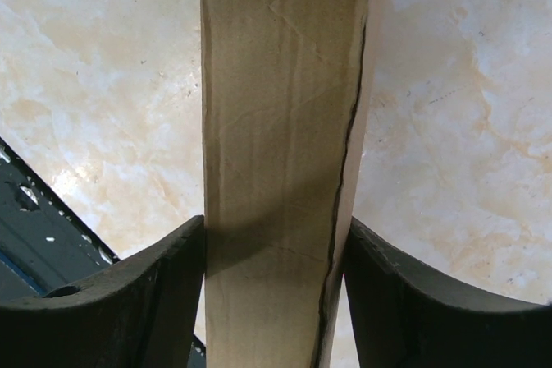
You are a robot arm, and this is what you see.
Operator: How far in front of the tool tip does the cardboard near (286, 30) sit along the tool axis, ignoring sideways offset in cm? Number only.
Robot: 1.9
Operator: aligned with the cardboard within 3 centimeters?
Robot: no
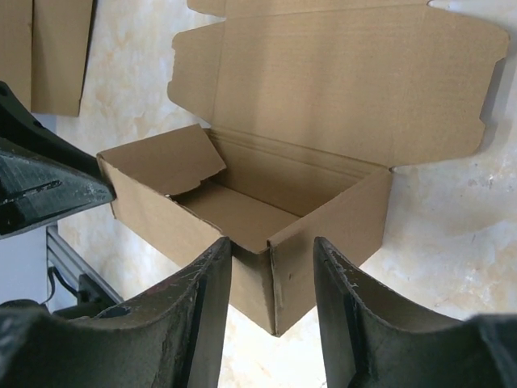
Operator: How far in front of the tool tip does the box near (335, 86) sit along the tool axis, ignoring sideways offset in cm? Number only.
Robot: 11.9
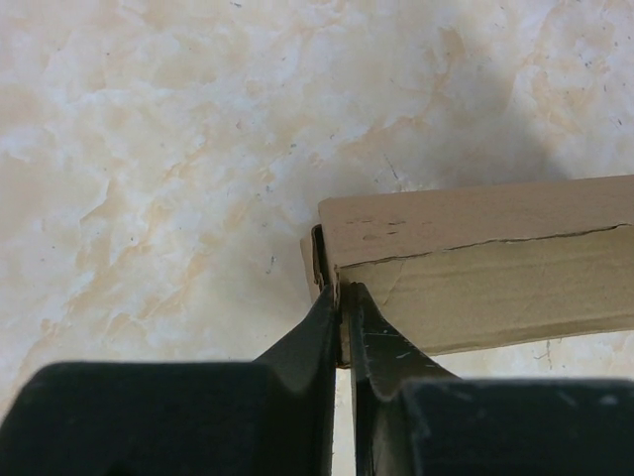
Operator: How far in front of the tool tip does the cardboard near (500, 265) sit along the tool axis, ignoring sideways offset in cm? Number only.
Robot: 1.9
